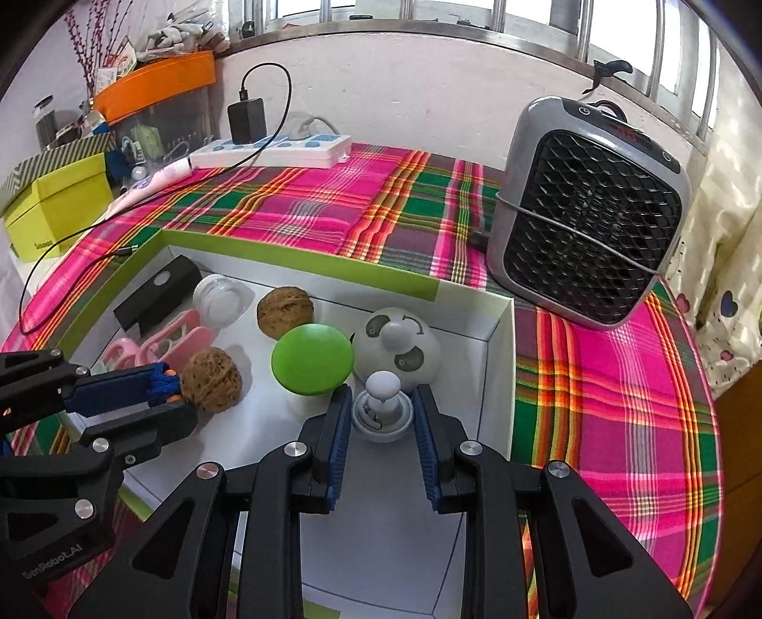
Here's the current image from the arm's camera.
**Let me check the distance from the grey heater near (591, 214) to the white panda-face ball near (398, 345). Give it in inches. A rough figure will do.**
It's about 5 inches.

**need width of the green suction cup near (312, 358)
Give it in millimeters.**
Around 34 millimeters across.

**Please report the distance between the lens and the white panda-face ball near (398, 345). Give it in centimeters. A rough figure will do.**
13 centimeters or so.

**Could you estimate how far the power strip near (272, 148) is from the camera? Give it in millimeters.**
311 millimeters or so.

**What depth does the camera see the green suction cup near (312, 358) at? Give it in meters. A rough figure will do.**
Maybe 0.11 meters.

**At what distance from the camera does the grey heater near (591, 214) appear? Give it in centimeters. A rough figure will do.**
It's about 12 centimeters away.

